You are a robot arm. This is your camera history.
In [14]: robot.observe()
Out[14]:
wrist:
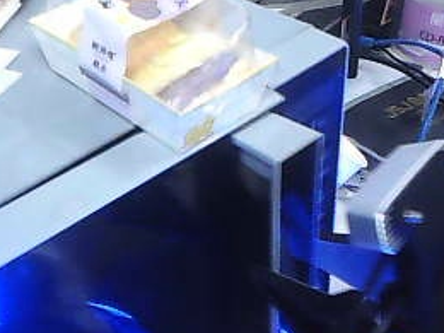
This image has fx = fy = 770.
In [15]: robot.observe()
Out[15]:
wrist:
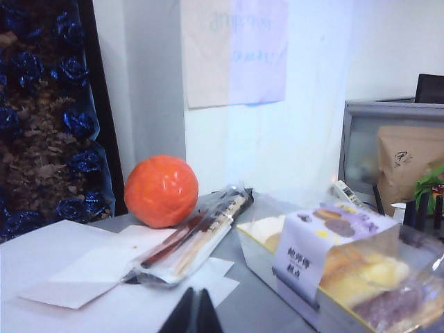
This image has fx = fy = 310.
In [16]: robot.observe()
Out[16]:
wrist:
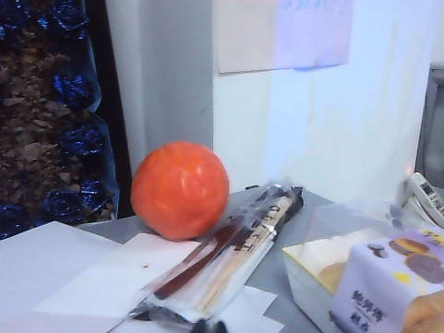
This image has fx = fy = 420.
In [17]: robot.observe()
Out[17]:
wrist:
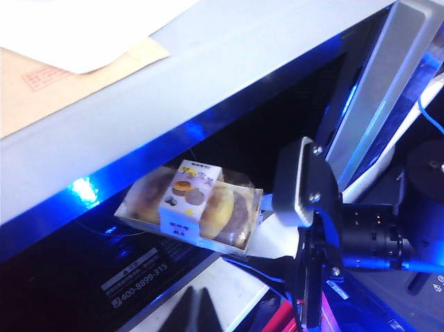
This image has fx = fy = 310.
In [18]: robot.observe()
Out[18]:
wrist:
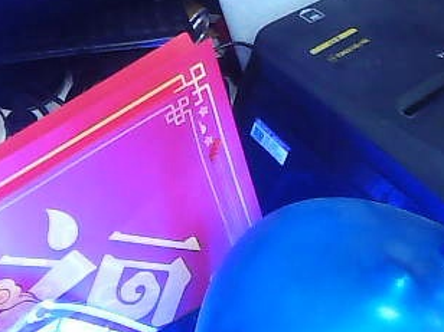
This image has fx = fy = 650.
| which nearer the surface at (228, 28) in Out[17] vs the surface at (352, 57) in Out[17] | the surface at (228, 28) in Out[17] |
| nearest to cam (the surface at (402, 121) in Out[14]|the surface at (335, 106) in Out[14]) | the surface at (335, 106) in Out[14] |
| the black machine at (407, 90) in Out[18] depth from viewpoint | 0.601 m |
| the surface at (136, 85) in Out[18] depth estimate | 0.504 m |
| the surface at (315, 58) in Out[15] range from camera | 0.812 m |
